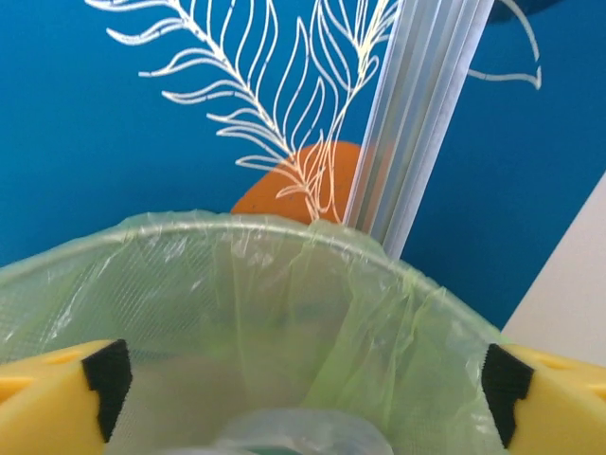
Q1. Would you say the bin at 237,227 sits under 100 mm away from the camera?
A1. No.

Q2. Camera distance of the point at 403,50? Use mm. Roughly is fine.
A2. 239

Q3. Which is the more faraway one, the point at 571,227 or the point at 345,50?
A3. point at 345,50

Q4. The point at 74,41 vs the point at 498,21: is the first one farther from the camera?
A4. No.

